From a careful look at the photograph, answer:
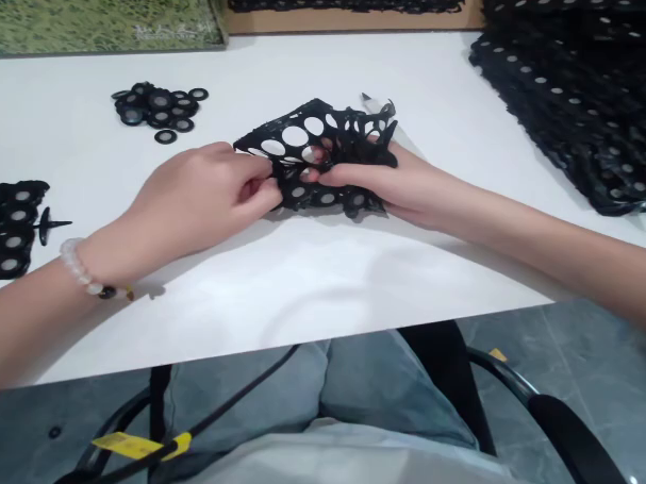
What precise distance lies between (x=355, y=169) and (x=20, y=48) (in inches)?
14.38

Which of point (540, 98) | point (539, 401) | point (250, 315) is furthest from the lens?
point (539, 401)

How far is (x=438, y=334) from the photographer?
1.801ft

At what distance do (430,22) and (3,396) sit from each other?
50.72 inches

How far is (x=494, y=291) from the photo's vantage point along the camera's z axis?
0.293 m

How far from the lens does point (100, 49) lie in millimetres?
303

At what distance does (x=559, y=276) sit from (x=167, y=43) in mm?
452

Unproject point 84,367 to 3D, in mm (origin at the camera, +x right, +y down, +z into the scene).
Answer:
(-165, 111, 267)

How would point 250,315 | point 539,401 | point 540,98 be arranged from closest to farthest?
point 250,315 < point 540,98 < point 539,401

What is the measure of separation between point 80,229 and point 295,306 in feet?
0.625

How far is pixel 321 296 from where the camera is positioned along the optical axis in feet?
0.929

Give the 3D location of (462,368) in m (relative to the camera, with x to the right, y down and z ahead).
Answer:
(0.207, 0.240, 0.565)

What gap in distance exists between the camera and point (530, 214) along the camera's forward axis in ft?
0.766

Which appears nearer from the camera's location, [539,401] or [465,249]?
[465,249]

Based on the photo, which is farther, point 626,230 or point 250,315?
point 626,230

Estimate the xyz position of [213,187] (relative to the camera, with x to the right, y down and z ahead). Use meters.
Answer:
(-0.072, -0.048, 0.222)

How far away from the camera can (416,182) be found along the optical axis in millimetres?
225

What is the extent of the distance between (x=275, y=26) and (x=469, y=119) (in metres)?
0.256

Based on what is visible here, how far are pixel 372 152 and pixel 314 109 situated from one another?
0.060m

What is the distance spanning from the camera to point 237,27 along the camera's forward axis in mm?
326

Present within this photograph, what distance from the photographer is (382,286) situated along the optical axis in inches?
11.30

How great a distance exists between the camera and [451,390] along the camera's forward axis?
55.7 centimetres
